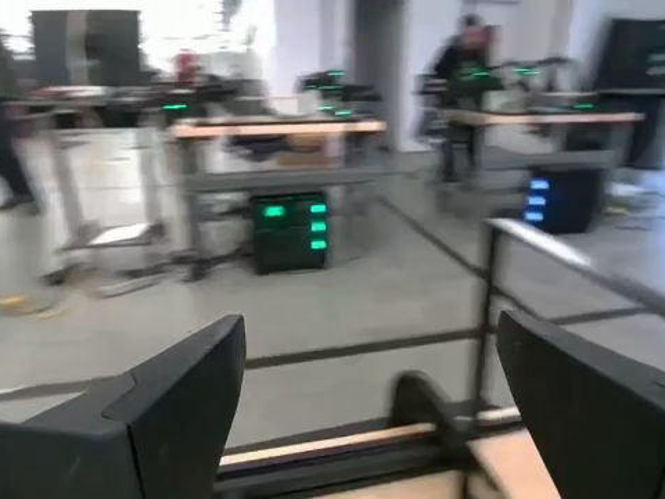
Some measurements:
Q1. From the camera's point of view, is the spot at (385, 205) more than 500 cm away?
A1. no

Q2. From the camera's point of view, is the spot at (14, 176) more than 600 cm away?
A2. no

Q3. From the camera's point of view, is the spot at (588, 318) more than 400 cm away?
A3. no

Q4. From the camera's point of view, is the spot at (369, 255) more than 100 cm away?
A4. yes

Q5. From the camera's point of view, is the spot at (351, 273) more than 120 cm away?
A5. yes

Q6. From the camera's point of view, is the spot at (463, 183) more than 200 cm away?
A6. yes

